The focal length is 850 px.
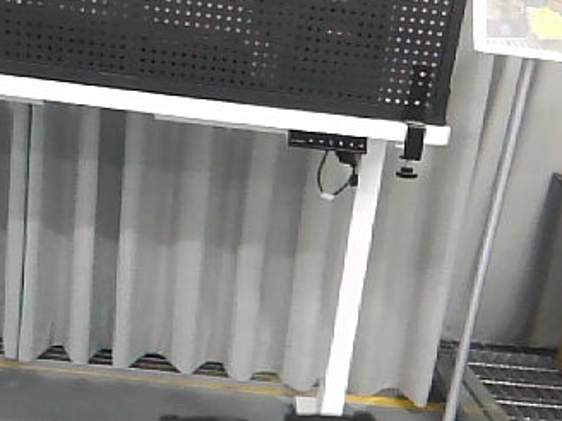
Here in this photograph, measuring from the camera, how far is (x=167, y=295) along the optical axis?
2.180 metres

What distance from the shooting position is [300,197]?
6.896ft

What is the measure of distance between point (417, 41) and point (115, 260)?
106.5 centimetres

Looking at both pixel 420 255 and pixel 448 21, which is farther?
pixel 420 255

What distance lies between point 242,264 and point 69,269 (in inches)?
17.01

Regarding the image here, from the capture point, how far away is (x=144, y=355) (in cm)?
222.1

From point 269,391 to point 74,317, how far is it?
1.756 feet

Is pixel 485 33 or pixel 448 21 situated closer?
pixel 448 21

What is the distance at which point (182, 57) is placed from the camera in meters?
1.326

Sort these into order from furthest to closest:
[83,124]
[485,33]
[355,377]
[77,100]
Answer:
1. [355,377]
2. [83,124]
3. [485,33]
4. [77,100]

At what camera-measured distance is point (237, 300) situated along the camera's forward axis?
214.7 centimetres

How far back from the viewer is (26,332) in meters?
2.116

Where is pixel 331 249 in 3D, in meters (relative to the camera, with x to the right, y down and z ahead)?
(0.126, 0.097, 2.130)

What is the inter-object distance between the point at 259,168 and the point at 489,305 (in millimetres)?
768

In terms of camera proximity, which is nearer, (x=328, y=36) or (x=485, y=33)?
(x=328, y=36)

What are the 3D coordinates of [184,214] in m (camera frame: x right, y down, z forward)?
(-0.237, 0.011, 2.088)

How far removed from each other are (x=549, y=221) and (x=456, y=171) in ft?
1.275

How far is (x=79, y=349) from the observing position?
215.5cm

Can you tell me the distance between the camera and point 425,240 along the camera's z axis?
2.132 metres

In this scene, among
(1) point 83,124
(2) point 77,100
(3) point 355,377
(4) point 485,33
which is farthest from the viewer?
(3) point 355,377

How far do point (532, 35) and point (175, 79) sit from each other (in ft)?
2.130

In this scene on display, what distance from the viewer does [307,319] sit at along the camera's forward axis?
2159 mm

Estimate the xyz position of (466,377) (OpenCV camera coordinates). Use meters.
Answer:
(0.451, 0.408, 2.075)
